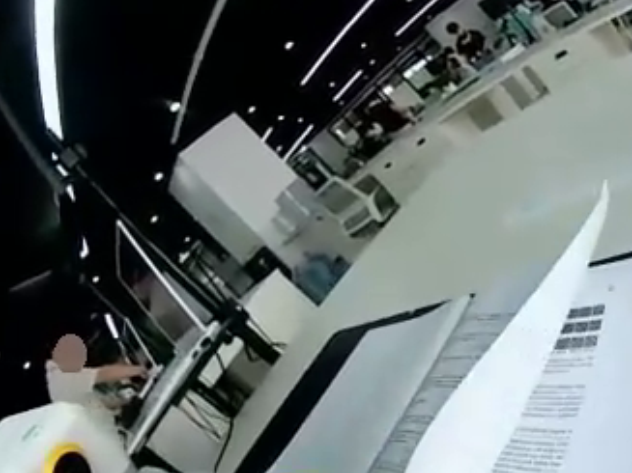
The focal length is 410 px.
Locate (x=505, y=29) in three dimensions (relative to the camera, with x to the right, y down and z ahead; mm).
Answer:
(2407, -3057, 4768)

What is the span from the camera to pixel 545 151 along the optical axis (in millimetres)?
510

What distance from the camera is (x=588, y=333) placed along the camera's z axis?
0.18 m

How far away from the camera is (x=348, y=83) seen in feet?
18.70

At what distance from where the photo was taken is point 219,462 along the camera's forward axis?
0.53 metres

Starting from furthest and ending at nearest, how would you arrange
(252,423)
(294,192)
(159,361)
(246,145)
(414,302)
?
(246,145), (294,192), (159,361), (252,423), (414,302)

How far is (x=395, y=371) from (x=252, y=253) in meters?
4.67

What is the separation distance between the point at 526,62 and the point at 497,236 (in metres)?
2.06

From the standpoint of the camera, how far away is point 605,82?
570mm

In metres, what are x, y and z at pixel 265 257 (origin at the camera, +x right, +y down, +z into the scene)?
(-0.593, 0.238, 4.818)

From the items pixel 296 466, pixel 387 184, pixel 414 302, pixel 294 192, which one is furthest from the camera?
pixel 294 192

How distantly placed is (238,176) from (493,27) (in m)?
4.03

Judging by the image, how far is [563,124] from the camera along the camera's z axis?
0.55 m

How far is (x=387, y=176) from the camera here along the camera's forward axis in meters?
3.08

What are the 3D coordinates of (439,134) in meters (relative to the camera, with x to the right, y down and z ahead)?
(0.773, -0.696, 2.539)

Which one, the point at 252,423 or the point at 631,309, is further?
the point at 252,423

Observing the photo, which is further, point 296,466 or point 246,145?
point 246,145

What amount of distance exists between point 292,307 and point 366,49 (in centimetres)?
469.3

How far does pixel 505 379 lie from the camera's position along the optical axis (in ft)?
0.43

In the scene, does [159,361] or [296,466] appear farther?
[159,361]

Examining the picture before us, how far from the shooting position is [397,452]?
22.6 cm

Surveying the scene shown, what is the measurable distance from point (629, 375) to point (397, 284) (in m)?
0.40

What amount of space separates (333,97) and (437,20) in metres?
1.91
